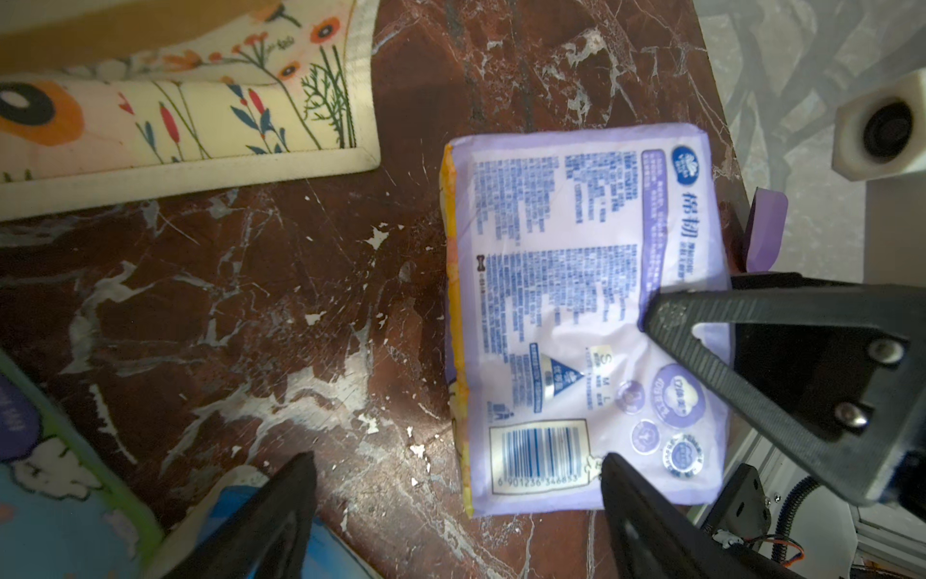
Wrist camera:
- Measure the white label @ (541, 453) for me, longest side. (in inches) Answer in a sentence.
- The object referred to as the white label @ (541, 453) is roughly 1.5 inches long.
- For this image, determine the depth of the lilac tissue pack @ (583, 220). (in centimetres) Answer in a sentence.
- From the viewpoint of this photo, the lilac tissue pack @ (583, 220) is 12.0 centimetres away.
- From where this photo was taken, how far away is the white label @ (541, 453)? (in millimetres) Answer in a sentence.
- The camera is separated from the white label @ (541, 453) by 123 millimetres.
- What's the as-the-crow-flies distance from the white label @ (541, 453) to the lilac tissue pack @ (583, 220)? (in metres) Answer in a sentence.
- The vector from the white label @ (541, 453) to the lilac tissue pack @ (583, 220) has a length of 0.083 metres.
